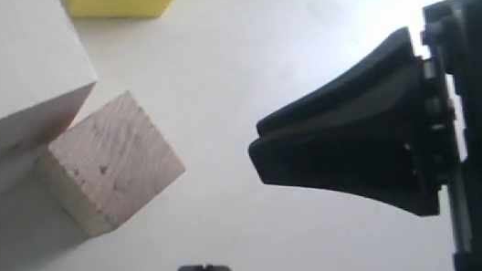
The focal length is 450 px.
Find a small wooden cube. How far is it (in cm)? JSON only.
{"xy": [109, 165], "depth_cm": 20.8}
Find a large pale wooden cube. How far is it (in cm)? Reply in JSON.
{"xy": [5, 76], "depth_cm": 16.6}
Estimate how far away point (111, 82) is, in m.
0.271
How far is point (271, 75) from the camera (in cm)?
32.8
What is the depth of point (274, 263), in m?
0.300
